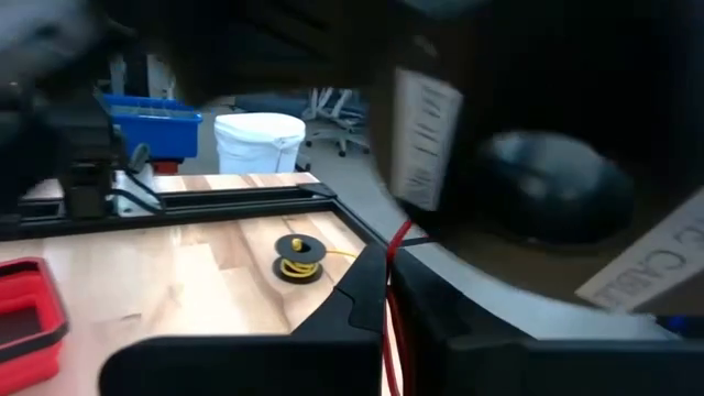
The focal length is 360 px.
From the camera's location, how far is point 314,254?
0.456m

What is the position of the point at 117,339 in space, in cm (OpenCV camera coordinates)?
(-21.9, 12.9, 32.5)

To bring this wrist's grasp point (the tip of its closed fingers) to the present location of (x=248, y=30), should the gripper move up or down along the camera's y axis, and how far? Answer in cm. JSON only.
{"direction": "up", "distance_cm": 6.2}

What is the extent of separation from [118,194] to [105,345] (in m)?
0.230

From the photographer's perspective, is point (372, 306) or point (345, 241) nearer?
point (372, 306)

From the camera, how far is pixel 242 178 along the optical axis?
702 millimetres

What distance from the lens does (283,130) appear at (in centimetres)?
168.8

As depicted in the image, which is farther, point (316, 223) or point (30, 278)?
point (316, 223)

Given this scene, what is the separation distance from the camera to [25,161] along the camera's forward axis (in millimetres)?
80

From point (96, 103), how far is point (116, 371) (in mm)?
477

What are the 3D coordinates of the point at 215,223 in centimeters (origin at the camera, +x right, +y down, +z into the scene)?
(-21.0, 3.6, 53.7)

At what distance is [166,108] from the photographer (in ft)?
6.288

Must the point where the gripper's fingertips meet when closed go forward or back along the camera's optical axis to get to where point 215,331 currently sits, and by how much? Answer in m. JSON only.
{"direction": "forward", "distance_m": 0.246}

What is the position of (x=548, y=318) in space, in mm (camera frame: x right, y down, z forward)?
(960, 586, 1745)

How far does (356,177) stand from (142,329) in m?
2.765

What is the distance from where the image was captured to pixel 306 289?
43.9cm

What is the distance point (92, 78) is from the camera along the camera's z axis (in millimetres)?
86

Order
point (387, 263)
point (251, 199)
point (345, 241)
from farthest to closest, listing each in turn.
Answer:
point (251, 199), point (345, 241), point (387, 263)

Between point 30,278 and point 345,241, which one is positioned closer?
point 30,278

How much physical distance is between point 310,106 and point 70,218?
259.7cm

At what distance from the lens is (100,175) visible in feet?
1.466

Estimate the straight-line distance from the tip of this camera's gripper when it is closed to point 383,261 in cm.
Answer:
1.7

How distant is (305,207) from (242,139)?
1.073 meters

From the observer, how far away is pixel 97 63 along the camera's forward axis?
0.083 m

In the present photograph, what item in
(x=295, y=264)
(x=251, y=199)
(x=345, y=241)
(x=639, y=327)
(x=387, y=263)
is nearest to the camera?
(x=387, y=263)

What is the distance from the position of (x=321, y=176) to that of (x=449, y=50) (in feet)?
9.521

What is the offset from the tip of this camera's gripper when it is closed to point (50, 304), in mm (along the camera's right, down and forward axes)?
(-268, 70, 189)
